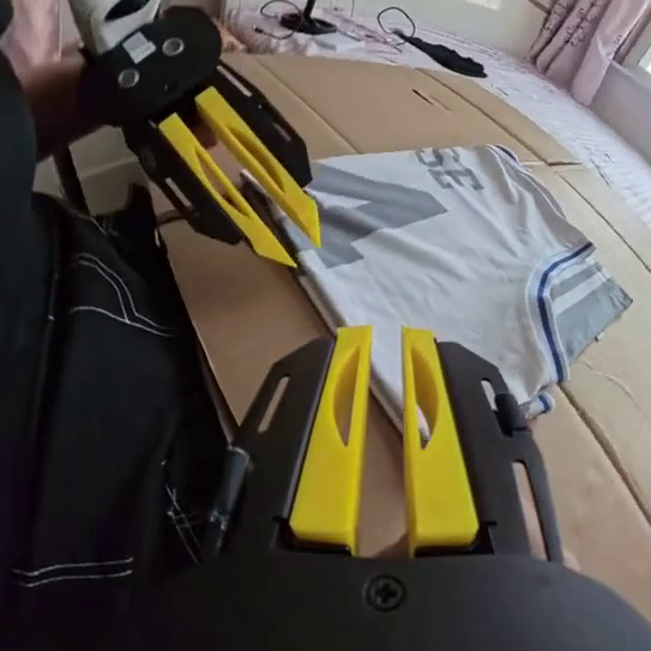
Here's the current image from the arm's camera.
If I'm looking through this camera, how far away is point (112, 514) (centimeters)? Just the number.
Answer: 19.6
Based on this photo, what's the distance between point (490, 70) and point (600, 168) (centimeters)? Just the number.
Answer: 92.1
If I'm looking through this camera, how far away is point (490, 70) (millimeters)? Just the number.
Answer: 1456
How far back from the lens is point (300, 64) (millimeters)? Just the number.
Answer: 762
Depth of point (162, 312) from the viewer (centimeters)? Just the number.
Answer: 33.4
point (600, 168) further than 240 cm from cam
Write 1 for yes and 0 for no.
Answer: 0
